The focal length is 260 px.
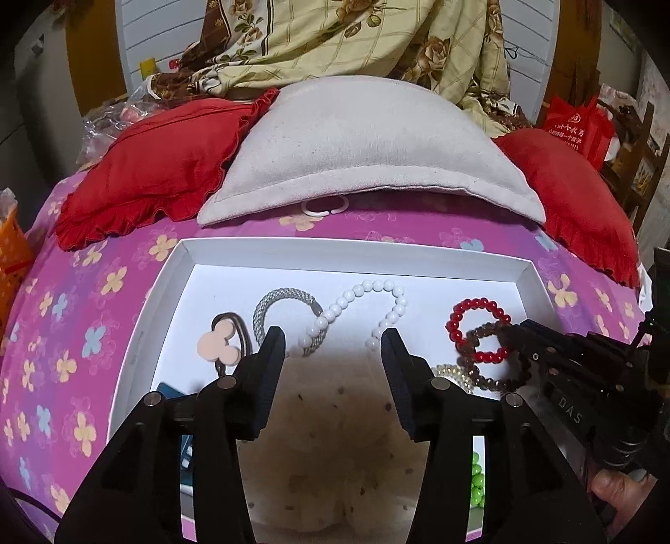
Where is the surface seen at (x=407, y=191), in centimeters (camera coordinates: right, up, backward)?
(9.6, 10.6, -30.8)

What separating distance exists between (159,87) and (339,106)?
0.649 m

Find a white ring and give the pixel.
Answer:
[325,207]

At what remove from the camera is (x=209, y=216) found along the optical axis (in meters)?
0.245

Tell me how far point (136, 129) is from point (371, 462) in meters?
0.489

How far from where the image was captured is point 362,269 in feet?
0.727

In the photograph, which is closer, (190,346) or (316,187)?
(190,346)

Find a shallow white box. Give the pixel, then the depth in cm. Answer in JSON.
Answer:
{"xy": [335, 247], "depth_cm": 20.9}

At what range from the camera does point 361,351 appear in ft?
0.598

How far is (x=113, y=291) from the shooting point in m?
0.207

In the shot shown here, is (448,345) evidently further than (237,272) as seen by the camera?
No

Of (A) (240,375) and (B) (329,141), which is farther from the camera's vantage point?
(B) (329,141)

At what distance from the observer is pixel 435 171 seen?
0.237 m

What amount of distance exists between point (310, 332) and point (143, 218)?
26.6 centimetres

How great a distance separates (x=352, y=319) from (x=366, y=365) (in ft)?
0.126

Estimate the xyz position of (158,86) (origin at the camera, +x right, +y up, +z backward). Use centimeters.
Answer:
(-50.0, 54.0, -46.4)

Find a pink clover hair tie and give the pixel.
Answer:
[220, 345]

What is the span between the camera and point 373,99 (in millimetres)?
252

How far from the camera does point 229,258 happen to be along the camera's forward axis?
0.222 m

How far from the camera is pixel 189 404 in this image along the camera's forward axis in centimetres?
7.1

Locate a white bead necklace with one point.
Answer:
(377, 286)

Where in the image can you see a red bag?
[578,126]

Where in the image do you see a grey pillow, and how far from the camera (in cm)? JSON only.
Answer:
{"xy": [364, 138], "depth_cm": 23.3}
